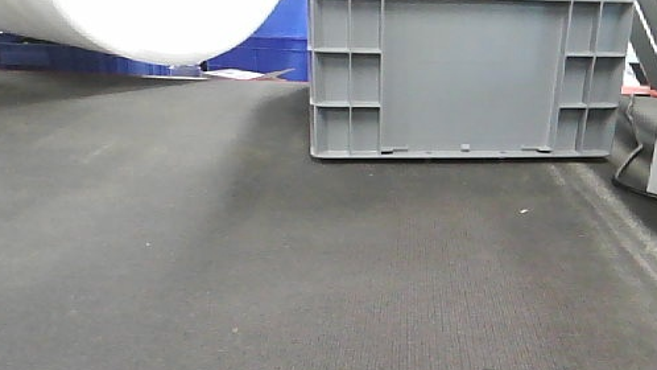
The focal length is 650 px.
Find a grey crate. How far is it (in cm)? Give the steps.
Location: (438, 62)
Edge pixels: (312, 61), (623, 61)
Size in the image = 623 − 312 = 311 px
Physical size ≈ 37.6 cm
Distance = focal length × physical size / size in the image = 650 × 37.6 / 311 = 78.6 cm
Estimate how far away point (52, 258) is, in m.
0.541
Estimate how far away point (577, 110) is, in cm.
82.3
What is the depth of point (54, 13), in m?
1.075
